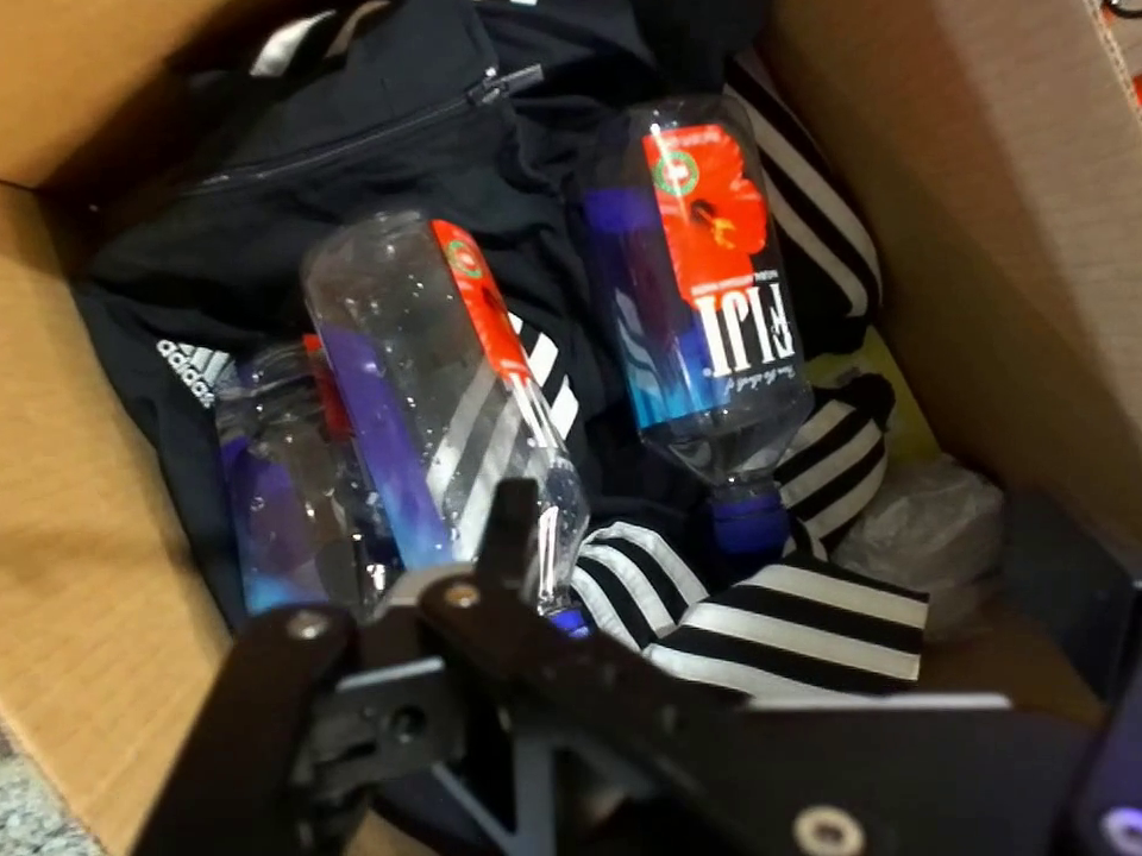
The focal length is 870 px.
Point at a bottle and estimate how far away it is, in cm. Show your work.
Pixel: (441, 396)
Edge pixels: (368, 467), (543, 395)
Apparent size = sqrt((543 - 368)^2 + (467 - 395)^2) = 189 px
True size: about 6.6 cm
Distance = focal length * true size / apparent size = 870 * 6.6 / 189 = 30.4 cm
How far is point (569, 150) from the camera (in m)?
0.363
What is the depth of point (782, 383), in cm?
33.5
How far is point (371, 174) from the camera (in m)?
0.321
